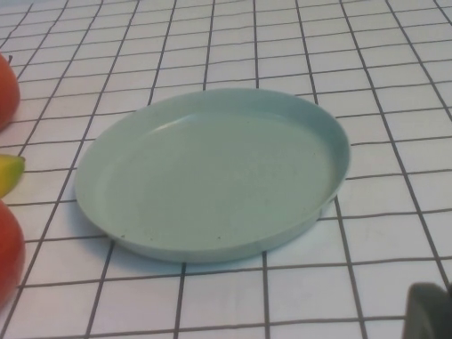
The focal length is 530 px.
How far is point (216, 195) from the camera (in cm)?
36.1
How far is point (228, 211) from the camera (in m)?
0.35
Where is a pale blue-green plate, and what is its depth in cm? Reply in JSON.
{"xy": [211, 175], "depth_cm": 37.9}
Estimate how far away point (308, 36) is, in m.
0.56
